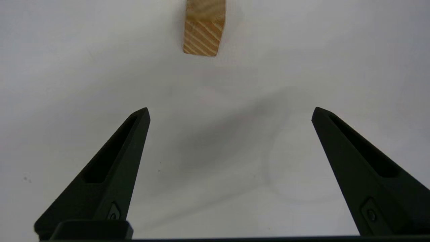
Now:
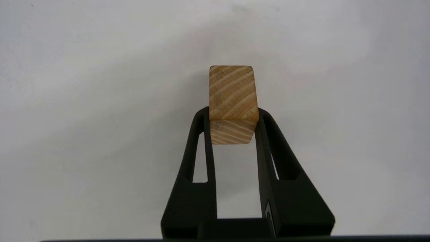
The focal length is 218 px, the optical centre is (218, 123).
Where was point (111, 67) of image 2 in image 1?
[92, 8]
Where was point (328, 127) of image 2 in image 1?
[314, 70]
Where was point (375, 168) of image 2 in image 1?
[359, 111]
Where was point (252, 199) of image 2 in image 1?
[242, 146]
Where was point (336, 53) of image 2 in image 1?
out of view
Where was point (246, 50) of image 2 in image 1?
out of view
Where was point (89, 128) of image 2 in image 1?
[74, 77]
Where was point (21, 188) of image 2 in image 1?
[10, 143]
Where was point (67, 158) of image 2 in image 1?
[54, 110]
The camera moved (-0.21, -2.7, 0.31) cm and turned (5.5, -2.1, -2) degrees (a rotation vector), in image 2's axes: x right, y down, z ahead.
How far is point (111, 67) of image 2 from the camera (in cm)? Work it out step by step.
In image 1: (92, 8)
Lens distortion: small
Corrected for the turn = (92, 8) rotated by (-5.5, 2.1, 2) degrees = (111, 32)
Shift in y = 32 − 67 = -35 px
Pixels from centre = 32 − 123 = -91 px
Depth = (focal length × move down − pixels from centre × move ahead) ÷ shift = (218 × (-2.7) − (-91) × 0.31) ÷ (-35) = (-588.6 − (-28.21)) ÷ (-35) = -560.39 ÷ (-35) = 16.0 cm
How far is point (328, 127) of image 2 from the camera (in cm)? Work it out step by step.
In image 1: (314, 70)
Lens distortion: small
Corrected for the turn = (314, 70) rotated by (-5.5, 2.1, 2) degrees = (323, 95)
Shift in y = 95 − 127 = -32 px
Pixels from centre = 95 − 123 = -28 px
Depth = (focal length × move down − pixels from centre × move ahead) ÷ shift = (218 × (-2.7) − (-28) × 0.31) ÷ (-32) = (-588.6 − (-8.68)) ÷ (-32) = -579.92 ÷ (-32) = 18.1 cm
